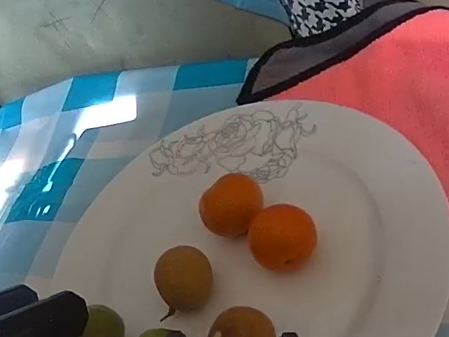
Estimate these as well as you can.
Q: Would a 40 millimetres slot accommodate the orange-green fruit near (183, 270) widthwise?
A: Yep
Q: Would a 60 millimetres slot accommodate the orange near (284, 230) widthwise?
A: Yep
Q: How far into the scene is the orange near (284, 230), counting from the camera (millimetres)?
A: That's 210 millimetres.
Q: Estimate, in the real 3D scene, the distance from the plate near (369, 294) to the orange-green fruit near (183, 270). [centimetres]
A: 8.3 centimetres or so.
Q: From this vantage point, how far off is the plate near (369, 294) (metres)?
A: Looks like 0.199 metres.
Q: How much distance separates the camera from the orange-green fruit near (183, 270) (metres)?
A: 0.225 metres from the camera.
